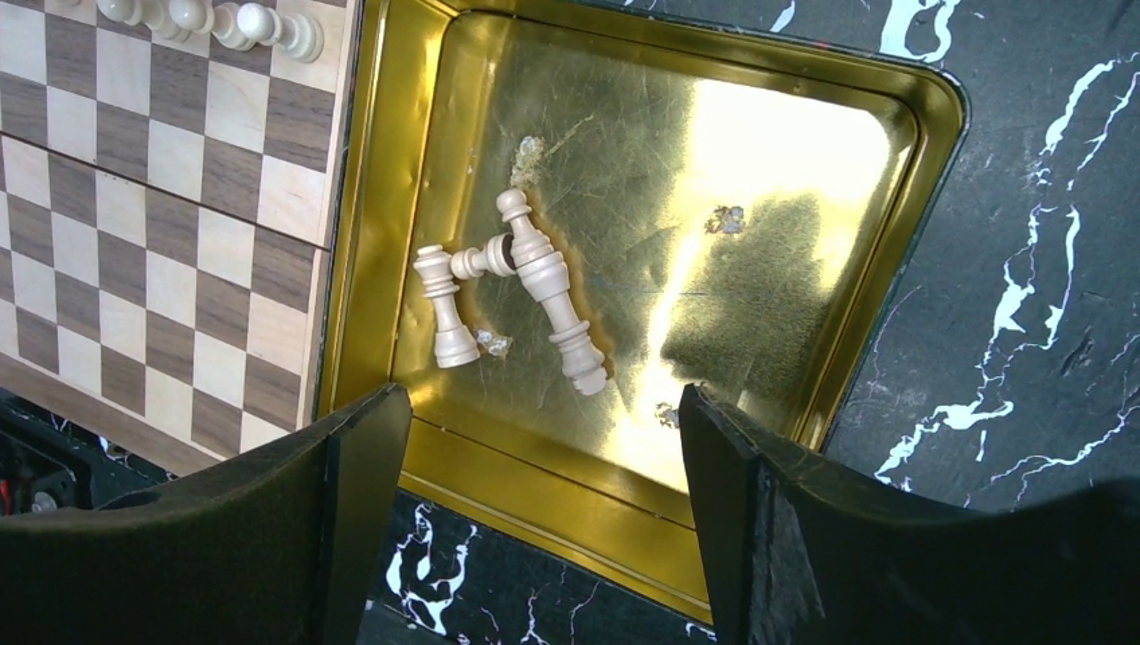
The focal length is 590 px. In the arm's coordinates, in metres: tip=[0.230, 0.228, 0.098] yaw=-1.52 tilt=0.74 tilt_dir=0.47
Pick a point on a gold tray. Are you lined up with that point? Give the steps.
Gold tray: at (726, 160)
Spot straight below the gripper: (620, 333)
Offset right in the image ≈ 0.036 m
Offset up in the image ≈ 0.063 m
Image right, in the arm's axes = (cos(yaw), sin(yaw)) = (cos(-1.52), sin(-1.52)) = (0.051, -0.999)
Image up, in the arm's axes = (-sin(yaw), cos(yaw)) = (0.999, 0.051)
Move = offset right × image right + offset up × image up = 0.036 × (0.051, -0.999) + 0.063 × (0.999, 0.051) = (0.065, -0.033) m
Target = tip + move = (0.230, 0.228) + (0.065, -0.033) = (0.295, 0.195) m
Length of the move = √(0.065² + (-0.033)²) = 0.073 m
Lined up (within 0.02 m)? 0.073 ≥ 0.02, so no
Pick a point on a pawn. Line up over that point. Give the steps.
Pawn: at (295, 32)
Spot straight below the gripper: (620, 333)
Offset right in the image ≈ -0.110 m
Offset up in the image ≈ 0.109 m
Image right, in the arm's axes = (cos(yaw), sin(yaw)) = (cos(-1.52), sin(-1.52)) = (0.051, -0.999)
Image up, in the arm's axes = (-sin(yaw), cos(yaw)) = (0.999, 0.051)
Move = offset right × image right + offset up × image up = -0.110 × (0.051, -0.999) + 0.109 × (0.999, 0.051) = (0.103, 0.115) m
Target = tip + move = (0.230, 0.228) + (0.103, 0.115) = (0.333, 0.343) m
Length of the move = √(0.103² + 0.115²) = 0.154 m
Lined up to begin with (within 0.02 m)? 0.154 ≥ 0.02, so no
